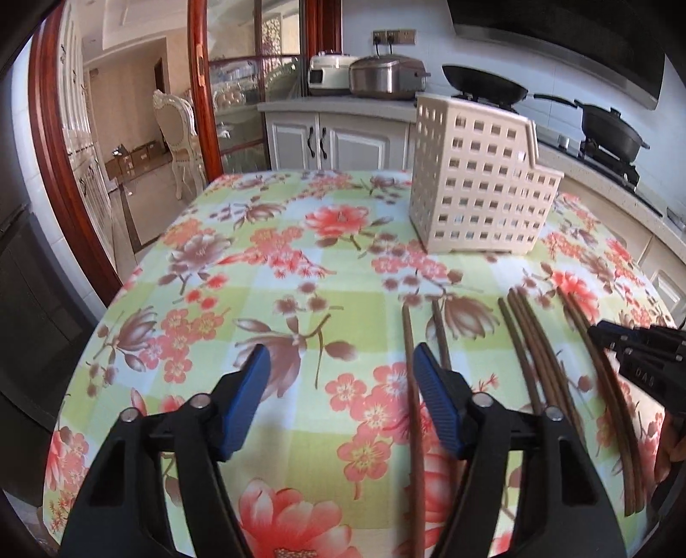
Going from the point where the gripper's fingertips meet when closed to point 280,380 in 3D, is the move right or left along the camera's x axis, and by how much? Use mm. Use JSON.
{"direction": "left", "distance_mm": 40}

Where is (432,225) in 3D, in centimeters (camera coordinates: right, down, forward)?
(8.4, -5.2, 23.1)

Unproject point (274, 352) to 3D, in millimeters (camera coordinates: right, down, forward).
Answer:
(-47, 49, 176)

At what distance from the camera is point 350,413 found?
0.145 meters

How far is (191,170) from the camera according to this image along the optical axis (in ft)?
6.142

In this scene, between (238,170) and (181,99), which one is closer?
(238,170)

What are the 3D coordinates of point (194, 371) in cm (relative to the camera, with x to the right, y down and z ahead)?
(-10.6, 6.4, 16.2)

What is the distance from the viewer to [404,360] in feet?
0.561

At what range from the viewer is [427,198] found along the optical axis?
23.1cm

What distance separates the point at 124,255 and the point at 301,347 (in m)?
2.155

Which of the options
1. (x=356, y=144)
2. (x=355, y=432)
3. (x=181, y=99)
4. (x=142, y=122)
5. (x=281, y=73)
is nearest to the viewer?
(x=355, y=432)

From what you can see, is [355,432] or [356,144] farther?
[356,144]

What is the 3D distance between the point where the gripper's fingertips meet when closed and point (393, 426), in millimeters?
59

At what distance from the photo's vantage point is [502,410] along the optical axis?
0.066m

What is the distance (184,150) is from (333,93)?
1.505 metres

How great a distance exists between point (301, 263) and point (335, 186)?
0.602ft

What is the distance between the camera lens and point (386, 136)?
724 millimetres

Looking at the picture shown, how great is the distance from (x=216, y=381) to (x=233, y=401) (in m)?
0.099

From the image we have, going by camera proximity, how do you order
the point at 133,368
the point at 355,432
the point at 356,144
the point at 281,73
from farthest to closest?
the point at 281,73 → the point at 356,144 → the point at 133,368 → the point at 355,432

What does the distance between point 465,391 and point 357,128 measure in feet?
2.914

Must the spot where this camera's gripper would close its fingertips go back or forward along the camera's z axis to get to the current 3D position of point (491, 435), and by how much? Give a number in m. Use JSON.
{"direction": "back", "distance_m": 0.073}

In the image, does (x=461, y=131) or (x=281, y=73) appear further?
(x=281, y=73)

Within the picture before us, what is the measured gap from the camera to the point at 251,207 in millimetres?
339

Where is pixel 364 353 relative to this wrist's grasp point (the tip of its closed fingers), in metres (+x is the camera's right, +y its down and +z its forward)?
(0.015, 0.014, 0.046)

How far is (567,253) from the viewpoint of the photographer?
26.6 centimetres

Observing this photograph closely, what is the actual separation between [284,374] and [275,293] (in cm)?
7.8

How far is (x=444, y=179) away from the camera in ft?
0.649
